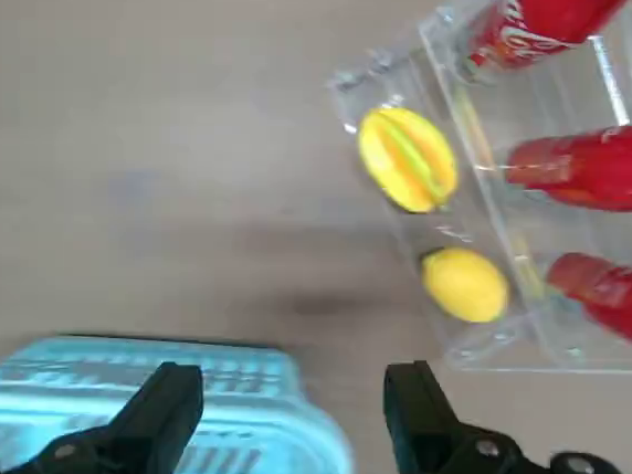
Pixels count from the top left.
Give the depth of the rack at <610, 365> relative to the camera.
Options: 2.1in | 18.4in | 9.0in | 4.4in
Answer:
18.4in
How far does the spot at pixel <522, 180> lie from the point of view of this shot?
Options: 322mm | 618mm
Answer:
322mm
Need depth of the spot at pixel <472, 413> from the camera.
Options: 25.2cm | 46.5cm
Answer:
46.5cm
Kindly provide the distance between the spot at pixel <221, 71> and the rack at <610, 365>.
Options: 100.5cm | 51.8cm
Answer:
51.8cm
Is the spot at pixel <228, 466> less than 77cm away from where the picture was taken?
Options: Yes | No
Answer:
Yes
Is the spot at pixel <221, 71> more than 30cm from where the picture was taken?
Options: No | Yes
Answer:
Yes
